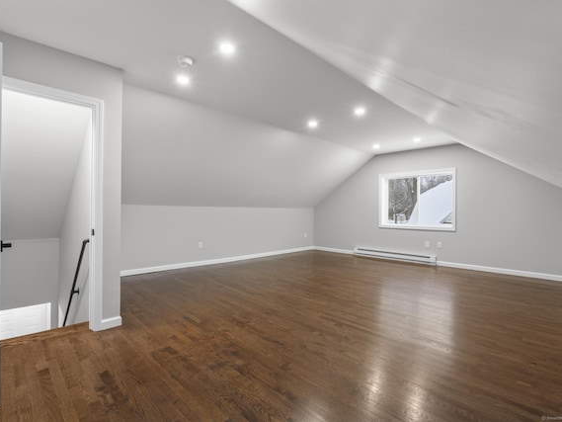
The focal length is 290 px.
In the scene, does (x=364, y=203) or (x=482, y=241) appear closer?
(x=482, y=241)

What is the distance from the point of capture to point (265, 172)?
5864 millimetres

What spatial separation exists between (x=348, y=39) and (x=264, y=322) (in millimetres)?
2587

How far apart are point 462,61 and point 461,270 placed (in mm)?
5439

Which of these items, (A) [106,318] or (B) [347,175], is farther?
(B) [347,175]

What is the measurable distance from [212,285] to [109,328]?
5.72 feet

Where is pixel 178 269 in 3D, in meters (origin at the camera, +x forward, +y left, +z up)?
(5.48, 1.96, -1.11)

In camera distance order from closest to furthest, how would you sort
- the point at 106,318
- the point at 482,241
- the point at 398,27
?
the point at 398,27 < the point at 106,318 < the point at 482,241

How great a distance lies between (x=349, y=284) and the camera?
4.55 metres

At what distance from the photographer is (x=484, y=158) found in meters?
5.57

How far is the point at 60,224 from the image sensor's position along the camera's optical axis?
4.59 metres

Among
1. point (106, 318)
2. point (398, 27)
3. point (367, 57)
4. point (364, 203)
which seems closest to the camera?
point (398, 27)

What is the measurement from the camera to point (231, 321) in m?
3.02

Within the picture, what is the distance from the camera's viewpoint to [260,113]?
4.20m

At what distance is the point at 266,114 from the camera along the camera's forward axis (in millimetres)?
4236

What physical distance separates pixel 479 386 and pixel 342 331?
1123 mm

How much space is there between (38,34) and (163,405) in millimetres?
2904

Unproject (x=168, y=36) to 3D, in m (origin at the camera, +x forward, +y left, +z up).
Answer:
(2.33, 0.91, 1.42)

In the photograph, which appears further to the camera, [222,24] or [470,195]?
[470,195]

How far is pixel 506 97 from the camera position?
1404 millimetres

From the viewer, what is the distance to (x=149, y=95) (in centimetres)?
352

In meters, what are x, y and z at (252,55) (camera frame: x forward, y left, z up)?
(2.61, 0.26, 1.40)

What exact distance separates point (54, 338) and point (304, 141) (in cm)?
464
